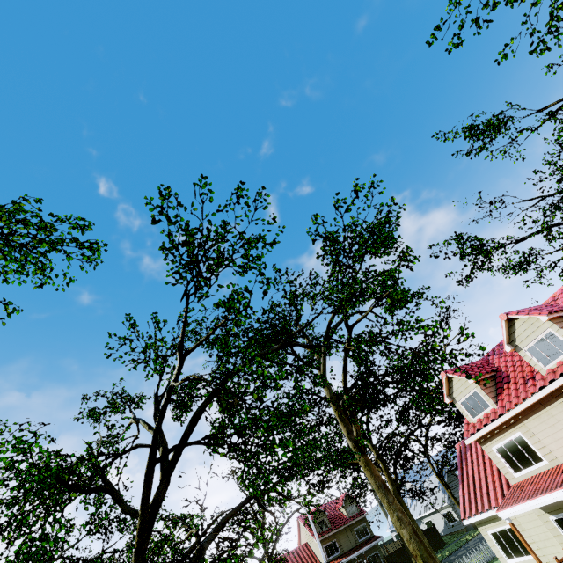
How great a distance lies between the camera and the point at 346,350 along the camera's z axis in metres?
22.0

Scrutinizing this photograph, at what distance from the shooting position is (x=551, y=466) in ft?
41.1

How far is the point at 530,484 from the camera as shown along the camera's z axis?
12.6 m

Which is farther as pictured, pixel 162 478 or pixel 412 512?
pixel 412 512

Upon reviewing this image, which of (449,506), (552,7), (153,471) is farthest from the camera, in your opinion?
(449,506)

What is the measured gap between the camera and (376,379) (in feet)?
78.5

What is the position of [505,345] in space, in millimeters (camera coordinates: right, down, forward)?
(10768, 3067, 13539)

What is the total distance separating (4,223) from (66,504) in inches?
470

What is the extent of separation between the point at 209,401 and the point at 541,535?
712 inches

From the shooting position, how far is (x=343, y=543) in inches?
1465

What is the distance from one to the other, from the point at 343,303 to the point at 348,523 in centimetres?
4398

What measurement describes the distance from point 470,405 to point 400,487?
21.6 m

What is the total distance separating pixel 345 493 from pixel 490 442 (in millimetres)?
34947

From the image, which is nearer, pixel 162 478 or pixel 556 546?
pixel 162 478

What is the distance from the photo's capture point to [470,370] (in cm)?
1627

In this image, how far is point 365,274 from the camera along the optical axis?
11.2 m

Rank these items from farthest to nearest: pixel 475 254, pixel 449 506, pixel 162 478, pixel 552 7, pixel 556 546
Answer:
pixel 449 506, pixel 475 254, pixel 556 546, pixel 552 7, pixel 162 478

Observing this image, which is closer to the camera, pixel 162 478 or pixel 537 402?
pixel 162 478

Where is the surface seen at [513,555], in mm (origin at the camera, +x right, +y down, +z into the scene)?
(12397, 14655, 15055)

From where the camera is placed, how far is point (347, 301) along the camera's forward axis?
1013 cm

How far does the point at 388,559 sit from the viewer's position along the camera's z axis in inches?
1303

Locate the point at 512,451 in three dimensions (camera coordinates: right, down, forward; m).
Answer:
(11.42, 8.42, 13.92)

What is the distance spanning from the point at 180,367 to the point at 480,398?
1598 centimetres
